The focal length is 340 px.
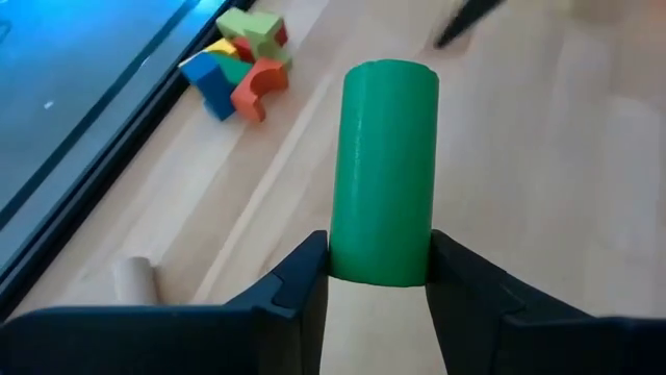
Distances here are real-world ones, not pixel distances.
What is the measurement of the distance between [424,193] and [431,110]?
0.024 metres

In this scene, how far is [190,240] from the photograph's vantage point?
11.99 inches

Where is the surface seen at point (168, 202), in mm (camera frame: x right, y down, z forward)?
(-163, 11, 325)

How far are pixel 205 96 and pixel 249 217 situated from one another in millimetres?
129

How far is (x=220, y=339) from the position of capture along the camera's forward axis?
0.035 meters

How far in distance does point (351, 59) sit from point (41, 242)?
35.3 cm

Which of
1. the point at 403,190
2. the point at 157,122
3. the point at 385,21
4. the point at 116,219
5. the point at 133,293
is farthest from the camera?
the point at 385,21

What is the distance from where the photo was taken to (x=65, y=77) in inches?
68.14

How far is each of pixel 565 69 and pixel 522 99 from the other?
0.063m

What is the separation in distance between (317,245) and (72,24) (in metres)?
2.579

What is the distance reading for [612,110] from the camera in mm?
319

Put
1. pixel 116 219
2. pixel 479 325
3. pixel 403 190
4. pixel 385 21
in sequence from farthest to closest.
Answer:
pixel 385 21
pixel 116 219
pixel 403 190
pixel 479 325

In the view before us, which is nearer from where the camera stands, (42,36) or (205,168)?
(205,168)

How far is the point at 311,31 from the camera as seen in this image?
0.414 metres

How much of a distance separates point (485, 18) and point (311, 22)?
0.683 ft

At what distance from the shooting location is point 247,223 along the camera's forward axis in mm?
306

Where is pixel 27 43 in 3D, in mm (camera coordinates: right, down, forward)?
(-1749, -837, 1896)

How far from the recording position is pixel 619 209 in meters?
0.276

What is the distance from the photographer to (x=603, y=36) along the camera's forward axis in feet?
1.184

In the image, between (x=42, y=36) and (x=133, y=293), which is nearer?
(x=133, y=293)

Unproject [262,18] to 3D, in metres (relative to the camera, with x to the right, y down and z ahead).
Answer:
(-0.076, -0.178, 0.346)

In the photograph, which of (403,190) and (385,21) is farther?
(385,21)

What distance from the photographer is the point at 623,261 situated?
0.258m
